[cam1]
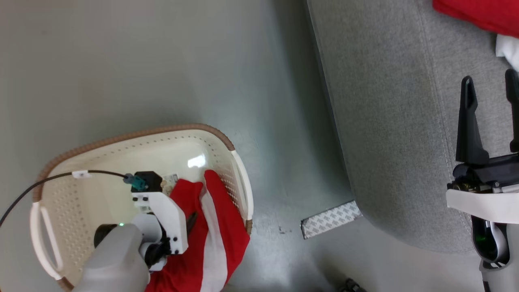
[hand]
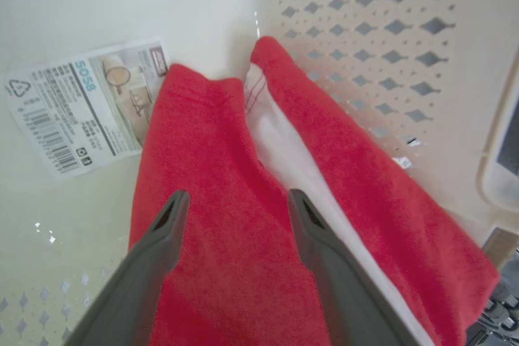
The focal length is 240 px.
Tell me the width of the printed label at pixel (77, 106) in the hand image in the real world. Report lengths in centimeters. 7.7
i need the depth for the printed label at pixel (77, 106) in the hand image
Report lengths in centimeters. 13.7
